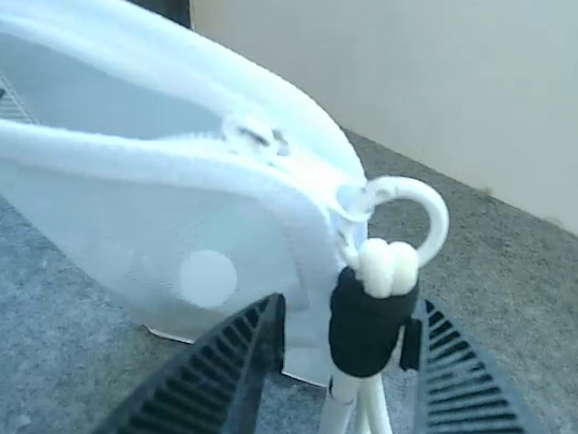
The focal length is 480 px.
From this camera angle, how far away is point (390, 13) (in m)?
0.464

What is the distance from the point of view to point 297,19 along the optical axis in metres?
0.555

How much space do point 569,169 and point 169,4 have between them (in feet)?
1.858

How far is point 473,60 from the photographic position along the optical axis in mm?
418

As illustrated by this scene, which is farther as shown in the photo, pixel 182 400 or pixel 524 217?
pixel 524 217

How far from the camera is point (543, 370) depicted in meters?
0.280

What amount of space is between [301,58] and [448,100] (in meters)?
0.195

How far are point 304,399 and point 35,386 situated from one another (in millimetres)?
137

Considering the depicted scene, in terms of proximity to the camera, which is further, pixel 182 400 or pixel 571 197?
pixel 571 197

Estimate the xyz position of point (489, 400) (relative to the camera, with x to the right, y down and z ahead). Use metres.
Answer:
(0.037, 0.034, 0.087)

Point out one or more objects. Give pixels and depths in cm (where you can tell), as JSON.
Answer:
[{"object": "pale wall", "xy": [479, 77], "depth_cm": 41.9}, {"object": "white ring", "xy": [406, 217]}, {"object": "black bead", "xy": [367, 322]}]

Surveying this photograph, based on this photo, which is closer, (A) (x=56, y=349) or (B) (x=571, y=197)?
(A) (x=56, y=349)

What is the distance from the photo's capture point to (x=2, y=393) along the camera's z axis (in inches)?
9.92

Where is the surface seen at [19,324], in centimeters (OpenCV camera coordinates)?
(-15.4, 6.1, 28.9)

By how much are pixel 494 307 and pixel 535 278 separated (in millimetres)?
55

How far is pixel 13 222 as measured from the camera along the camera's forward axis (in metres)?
0.367

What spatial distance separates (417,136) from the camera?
1.584 feet

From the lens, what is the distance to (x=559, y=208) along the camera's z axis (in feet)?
1.321
